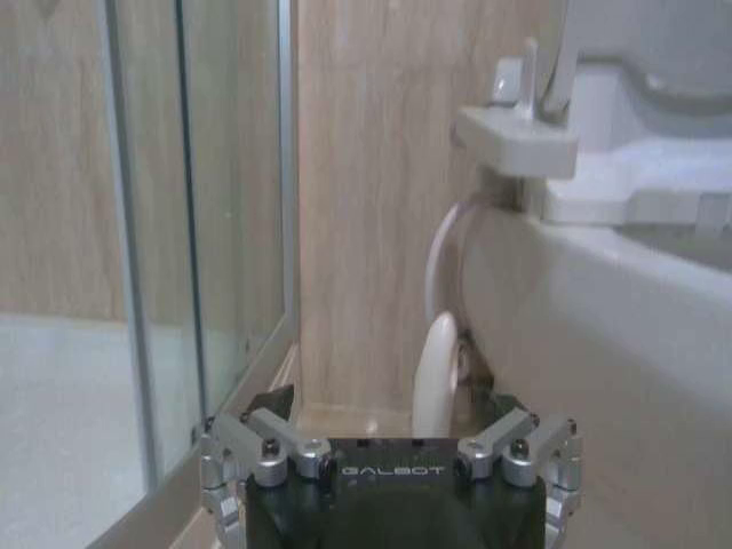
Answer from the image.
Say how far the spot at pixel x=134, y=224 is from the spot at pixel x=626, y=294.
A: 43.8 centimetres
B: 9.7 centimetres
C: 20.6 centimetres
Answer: A: 43.8 centimetres
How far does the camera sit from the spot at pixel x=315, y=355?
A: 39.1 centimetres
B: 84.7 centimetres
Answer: B: 84.7 centimetres
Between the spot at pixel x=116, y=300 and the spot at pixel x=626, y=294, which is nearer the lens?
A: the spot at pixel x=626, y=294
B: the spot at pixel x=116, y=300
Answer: A: the spot at pixel x=626, y=294
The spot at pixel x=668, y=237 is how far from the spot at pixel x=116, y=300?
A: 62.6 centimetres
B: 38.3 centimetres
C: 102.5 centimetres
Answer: C: 102.5 centimetres
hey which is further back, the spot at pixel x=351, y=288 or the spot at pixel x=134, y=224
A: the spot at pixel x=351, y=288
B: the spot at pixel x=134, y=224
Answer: A: the spot at pixel x=351, y=288
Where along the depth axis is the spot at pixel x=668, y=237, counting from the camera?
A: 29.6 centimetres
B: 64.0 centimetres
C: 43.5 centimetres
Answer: C: 43.5 centimetres
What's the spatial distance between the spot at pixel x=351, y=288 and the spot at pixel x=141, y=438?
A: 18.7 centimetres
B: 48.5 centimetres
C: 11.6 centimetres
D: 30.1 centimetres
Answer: B: 48.5 centimetres
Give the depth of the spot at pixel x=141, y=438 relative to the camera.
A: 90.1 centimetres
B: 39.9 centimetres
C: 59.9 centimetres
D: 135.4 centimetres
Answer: B: 39.9 centimetres
